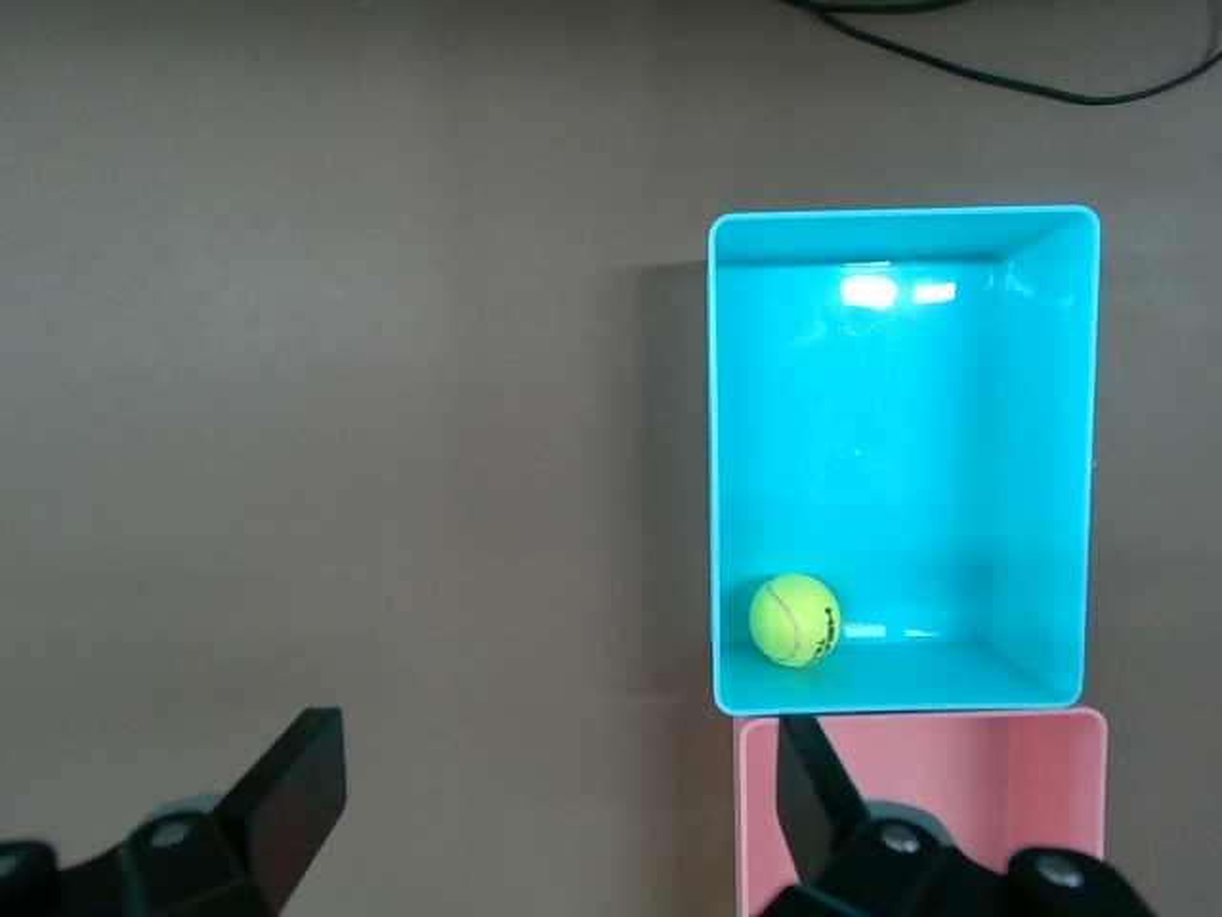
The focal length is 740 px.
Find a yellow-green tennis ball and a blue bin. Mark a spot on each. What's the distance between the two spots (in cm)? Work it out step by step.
Yellow-green tennis ball: at (795, 610), depth ~ 51.3 cm
Blue bin: at (902, 354), depth ~ 55.6 cm
Gap across the image ~ 20.6 cm
Depth gap = 55.6 - 51.3 = 4.3 cm
Total distance = sqrt(gap across the image**2 + depth gap**2) = sqrt(20.6**2 + 4.3**2) = 21.0 cm
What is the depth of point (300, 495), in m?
0.572
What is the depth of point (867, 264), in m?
0.551
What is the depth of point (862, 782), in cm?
58.3
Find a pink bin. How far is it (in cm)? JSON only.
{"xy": [1012, 782], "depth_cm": 57.7}
